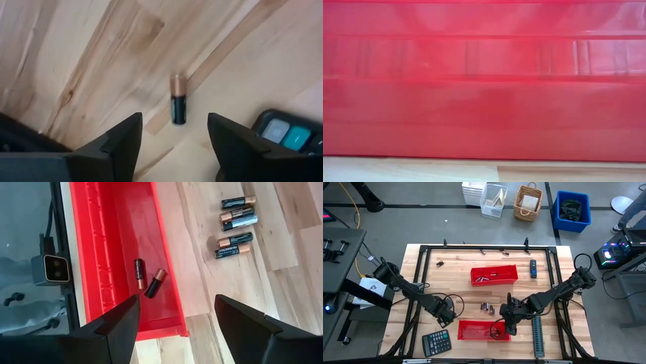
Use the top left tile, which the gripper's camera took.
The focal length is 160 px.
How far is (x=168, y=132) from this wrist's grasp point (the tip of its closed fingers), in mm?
75

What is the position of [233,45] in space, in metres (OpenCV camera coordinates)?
(0.058, -0.038, 0.134)

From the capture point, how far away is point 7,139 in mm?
168

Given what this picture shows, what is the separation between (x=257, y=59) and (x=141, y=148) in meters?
0.15

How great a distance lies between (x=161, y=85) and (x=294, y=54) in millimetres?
115

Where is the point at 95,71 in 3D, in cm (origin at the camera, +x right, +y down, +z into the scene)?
(-6.2, -1.9, 15.1)

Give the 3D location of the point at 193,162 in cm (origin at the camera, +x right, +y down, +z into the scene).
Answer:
(3.8, 8.5, 19.9)

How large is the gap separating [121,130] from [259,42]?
12.6 centimetres

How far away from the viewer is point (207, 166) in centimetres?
20.1

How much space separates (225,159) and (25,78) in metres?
0.19

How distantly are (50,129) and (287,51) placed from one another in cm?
25.1

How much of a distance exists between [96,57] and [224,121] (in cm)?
11.8

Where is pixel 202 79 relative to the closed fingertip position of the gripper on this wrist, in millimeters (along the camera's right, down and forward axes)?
(27, -31, 39)

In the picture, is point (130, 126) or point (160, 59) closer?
point (130, 126)

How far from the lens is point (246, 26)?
0.13 m

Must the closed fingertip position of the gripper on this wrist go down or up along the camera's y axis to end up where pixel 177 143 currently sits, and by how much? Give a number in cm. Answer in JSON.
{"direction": "down", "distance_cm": 3.8}

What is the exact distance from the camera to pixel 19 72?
0.15 metres

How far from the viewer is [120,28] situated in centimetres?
13.2

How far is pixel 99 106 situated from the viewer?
16.8cm

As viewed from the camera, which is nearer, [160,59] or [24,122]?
[160,59]

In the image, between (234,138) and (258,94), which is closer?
(234,138)

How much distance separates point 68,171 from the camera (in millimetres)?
36

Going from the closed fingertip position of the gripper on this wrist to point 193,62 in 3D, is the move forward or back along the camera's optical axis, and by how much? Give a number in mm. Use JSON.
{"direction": "forward", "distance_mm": 33}

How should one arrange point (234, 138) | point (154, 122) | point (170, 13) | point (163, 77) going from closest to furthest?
1. point (234, 138)
2. point (170, 13)
3. point (163, 77)
4. point (154, 122)

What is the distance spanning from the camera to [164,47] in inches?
5.43

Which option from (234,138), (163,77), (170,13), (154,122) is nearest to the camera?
(234,138)

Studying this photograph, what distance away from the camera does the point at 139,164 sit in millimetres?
207
